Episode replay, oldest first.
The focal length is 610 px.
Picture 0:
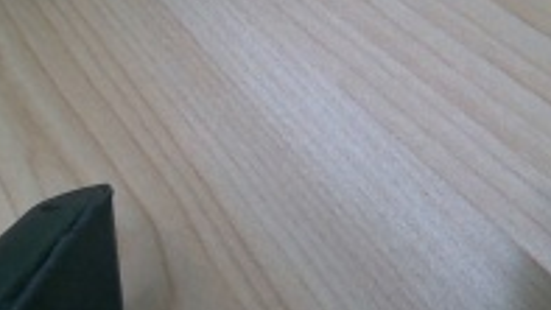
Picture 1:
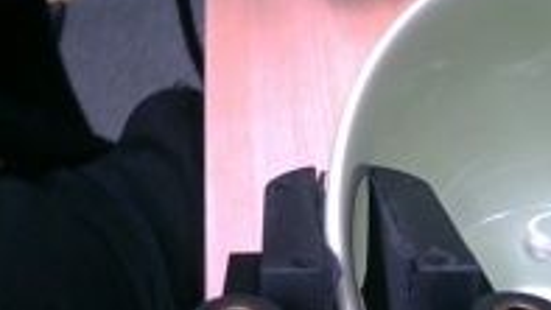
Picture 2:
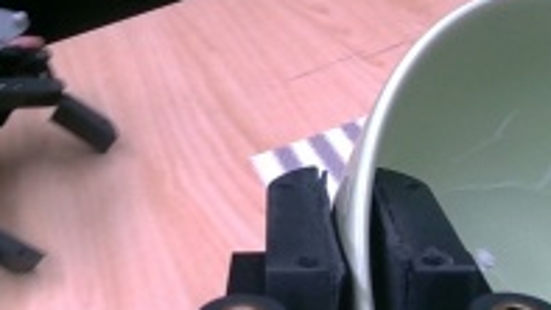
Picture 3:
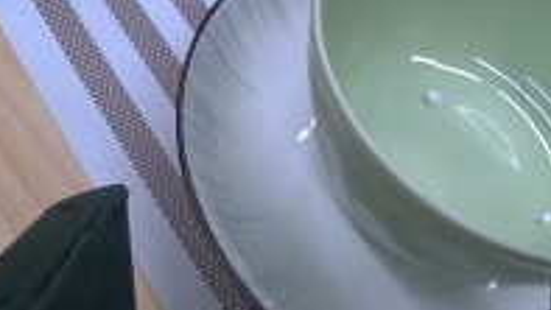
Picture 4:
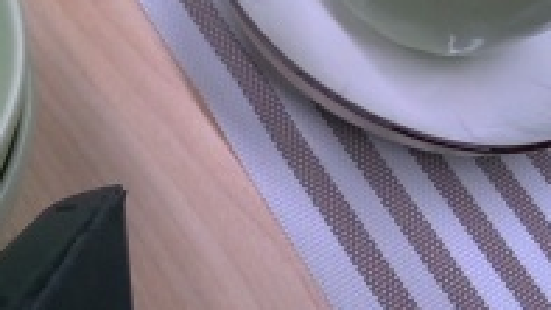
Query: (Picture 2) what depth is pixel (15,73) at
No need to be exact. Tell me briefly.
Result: 36 centimeters.
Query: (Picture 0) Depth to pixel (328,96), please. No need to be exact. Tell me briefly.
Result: Estimated at 12 centimeters.
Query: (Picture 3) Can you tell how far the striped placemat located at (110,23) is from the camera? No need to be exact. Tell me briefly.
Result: 23 centimeters, roughly.
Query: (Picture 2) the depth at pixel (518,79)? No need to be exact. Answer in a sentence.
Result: It's 13 centimeters away.
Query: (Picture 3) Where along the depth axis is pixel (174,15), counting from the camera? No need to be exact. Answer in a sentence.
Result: That's 23 centimeters.
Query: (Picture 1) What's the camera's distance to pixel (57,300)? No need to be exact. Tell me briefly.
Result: 26 centimeters or so.
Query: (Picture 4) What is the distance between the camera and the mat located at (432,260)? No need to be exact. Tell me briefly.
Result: Around 21 centimeters.
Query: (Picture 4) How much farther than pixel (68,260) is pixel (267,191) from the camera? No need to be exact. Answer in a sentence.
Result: Pixel (267,191) sits 13 centimeters further back.
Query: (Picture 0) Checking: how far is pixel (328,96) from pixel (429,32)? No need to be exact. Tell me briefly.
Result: Roughly 3 centimeters in a straight line.
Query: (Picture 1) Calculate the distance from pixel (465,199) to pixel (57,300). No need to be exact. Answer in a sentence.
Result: They're about 18 centimeters apart.
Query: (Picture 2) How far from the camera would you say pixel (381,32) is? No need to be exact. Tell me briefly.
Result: Approximately 45 centimeters.
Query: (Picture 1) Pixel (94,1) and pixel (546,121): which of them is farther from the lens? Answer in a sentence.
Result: That's pixel (94,1).
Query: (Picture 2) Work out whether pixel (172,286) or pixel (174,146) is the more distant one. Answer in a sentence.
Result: The farther one is pixel (174,146).
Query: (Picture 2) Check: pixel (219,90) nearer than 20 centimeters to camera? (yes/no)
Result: no
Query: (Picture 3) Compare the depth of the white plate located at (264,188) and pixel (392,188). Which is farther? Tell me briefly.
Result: Looks like the white plate located at (264,188).
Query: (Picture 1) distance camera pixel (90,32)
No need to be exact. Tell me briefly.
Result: Looks like 152 centimeters.
